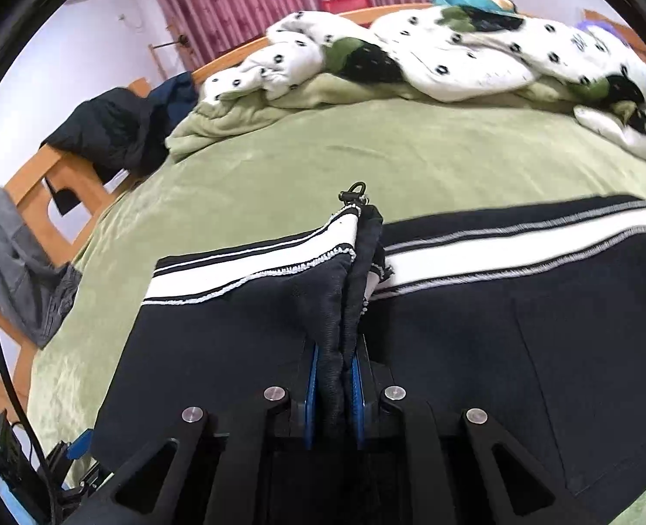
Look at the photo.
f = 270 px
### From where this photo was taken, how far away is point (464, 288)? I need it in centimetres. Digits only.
16.7

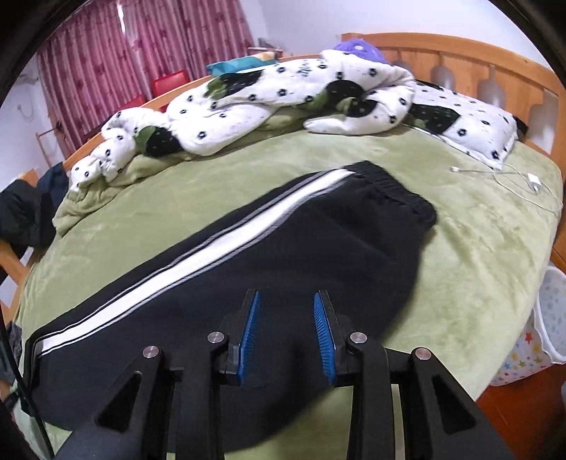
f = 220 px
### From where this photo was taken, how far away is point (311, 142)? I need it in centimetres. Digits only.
52.4

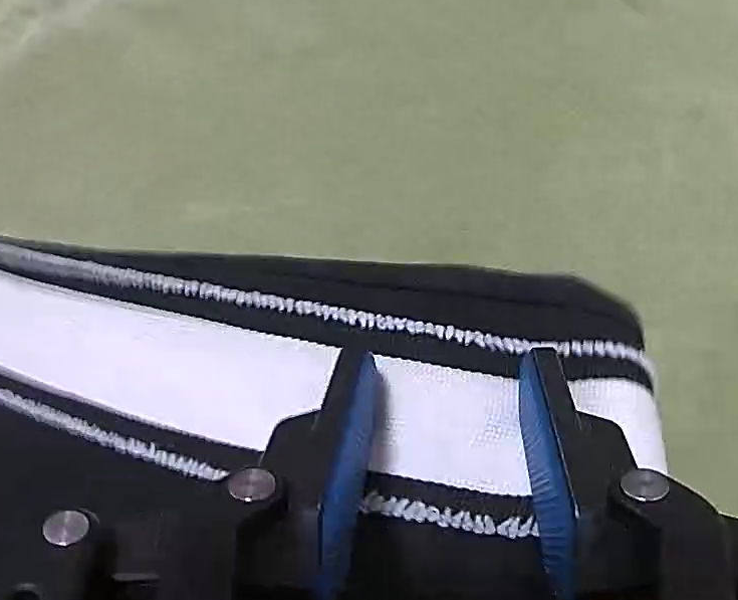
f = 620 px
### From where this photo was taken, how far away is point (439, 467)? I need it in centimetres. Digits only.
11.6

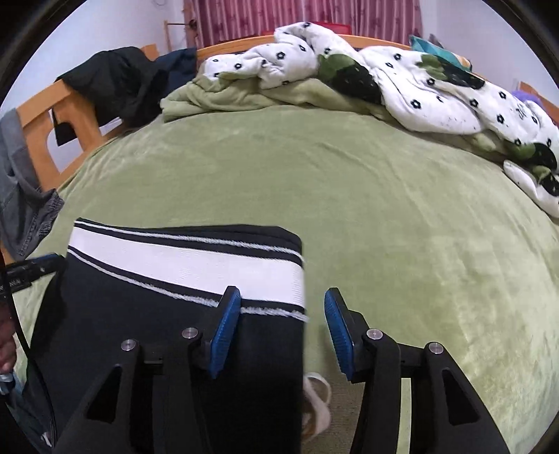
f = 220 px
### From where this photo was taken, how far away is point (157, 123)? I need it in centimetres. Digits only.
63.9

